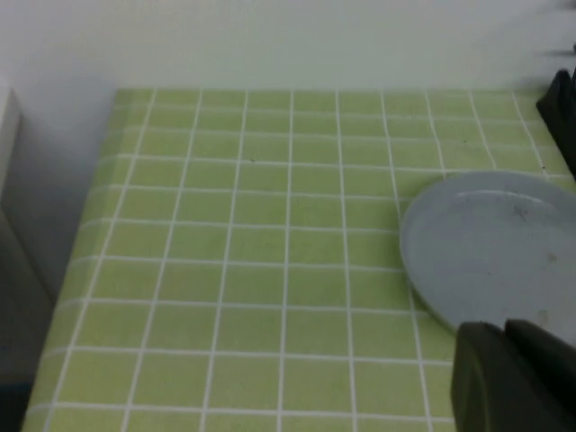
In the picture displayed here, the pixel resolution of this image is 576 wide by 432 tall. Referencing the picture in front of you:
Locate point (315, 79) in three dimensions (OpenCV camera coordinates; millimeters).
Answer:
(34, -157, 594)

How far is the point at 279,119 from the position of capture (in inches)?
22.38

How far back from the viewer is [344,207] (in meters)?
0.48

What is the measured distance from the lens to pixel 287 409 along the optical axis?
0.36 metres

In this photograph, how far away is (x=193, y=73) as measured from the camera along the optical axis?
0.58 meters

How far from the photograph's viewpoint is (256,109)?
57.8 cm

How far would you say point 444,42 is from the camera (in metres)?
0.57

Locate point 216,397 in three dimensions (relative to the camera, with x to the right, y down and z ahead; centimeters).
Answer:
(-4.5, 11.5, 36.0)

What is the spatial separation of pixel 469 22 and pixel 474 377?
0.53 meters

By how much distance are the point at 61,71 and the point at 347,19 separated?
0.30 meters

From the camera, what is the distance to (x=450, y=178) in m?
0.51

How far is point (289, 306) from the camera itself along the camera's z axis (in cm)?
40.9

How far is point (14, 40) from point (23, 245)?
0.35 m

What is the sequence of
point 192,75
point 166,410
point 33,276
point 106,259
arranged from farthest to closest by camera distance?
point 33,276 → point 192,75 → point 106,259 → point 166,410

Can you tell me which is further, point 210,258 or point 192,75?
point 192,75

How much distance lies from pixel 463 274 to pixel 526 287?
0.05m

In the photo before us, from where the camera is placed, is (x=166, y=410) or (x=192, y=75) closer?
(x=166, y=410)

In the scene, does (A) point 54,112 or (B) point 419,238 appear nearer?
(B) point 419,238

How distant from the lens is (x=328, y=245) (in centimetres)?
45.1

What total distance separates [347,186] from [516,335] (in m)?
0.40

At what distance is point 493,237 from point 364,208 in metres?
0.11

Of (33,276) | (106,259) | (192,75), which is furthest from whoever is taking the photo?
(33,276)

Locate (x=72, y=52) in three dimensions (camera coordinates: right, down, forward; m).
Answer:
(-0.215, -0.173, 0.556)
